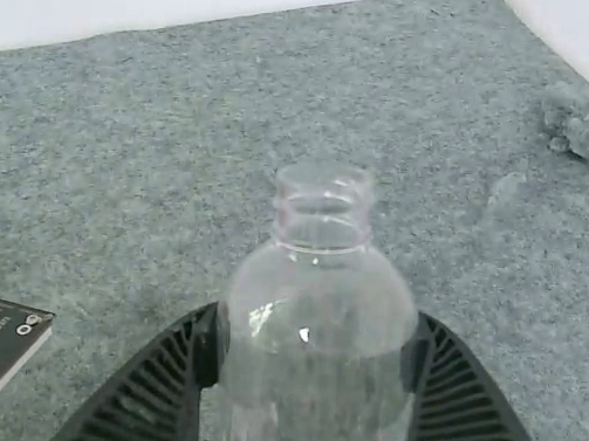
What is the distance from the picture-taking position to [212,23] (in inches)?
19.56

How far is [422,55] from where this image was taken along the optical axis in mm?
483

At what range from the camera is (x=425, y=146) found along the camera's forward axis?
41.0cm

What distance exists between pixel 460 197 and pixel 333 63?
17.6cm

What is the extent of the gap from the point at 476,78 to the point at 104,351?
1.220 feet

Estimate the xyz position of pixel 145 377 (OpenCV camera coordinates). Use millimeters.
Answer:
(-28, 30, 100)

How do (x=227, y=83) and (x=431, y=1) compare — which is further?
(x=431, y=1)

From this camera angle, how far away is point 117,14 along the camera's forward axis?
1.573 feet

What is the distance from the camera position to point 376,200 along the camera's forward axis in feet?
1.23

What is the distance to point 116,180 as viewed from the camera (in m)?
0.37

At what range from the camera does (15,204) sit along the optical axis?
0.36 metres

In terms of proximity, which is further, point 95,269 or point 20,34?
point 20,34

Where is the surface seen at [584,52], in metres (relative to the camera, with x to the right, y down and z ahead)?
(0.305, -0.177, 0.551)

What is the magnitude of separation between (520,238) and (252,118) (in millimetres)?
218

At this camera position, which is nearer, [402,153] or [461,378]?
[461,378]

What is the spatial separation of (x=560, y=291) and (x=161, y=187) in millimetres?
275

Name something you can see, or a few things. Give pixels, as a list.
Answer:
- clear bottle (319, 284)

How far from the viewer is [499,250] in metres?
0.35
